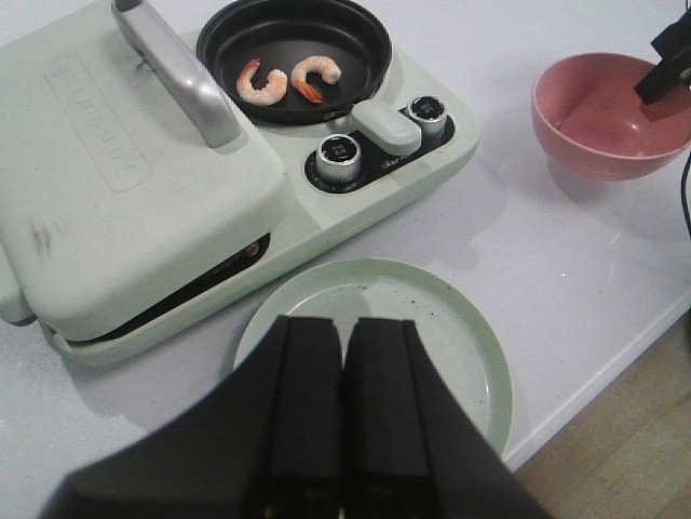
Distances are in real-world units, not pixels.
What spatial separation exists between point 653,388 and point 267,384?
4.409 ft

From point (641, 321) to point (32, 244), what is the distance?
41.9 cm

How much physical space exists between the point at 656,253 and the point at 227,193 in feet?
1.161

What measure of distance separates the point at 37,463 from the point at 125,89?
0.813 feet

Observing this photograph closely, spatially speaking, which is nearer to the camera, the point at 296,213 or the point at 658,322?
the point at 296,213

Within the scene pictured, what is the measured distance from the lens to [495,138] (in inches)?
20.23

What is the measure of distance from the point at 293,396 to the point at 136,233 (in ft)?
0.803

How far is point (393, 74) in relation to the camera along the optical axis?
473mm

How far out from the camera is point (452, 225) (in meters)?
0.452

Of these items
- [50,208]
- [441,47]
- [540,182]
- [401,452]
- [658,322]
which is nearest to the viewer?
[401,452]

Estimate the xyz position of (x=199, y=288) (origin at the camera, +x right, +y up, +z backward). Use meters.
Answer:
(-0.094, -0.034, -0.339)

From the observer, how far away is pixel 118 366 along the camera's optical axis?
1.215 ft

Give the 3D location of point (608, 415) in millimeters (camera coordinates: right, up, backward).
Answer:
(564, -388, -1151)

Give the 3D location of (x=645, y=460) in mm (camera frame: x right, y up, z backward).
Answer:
(615, -462, -1098)

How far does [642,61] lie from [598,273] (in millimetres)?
196

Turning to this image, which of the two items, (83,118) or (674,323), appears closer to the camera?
(83,118)

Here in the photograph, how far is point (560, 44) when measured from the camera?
60.2 cm

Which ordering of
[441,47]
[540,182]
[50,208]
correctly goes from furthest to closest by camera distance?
[441,47] → [540,182] → [50,208]

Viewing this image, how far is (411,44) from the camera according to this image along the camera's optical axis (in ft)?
1.950

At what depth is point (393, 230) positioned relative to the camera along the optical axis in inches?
17.54

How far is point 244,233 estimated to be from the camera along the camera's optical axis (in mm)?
323

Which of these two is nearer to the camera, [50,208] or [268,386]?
[268,386]

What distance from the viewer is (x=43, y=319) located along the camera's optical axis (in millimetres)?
290
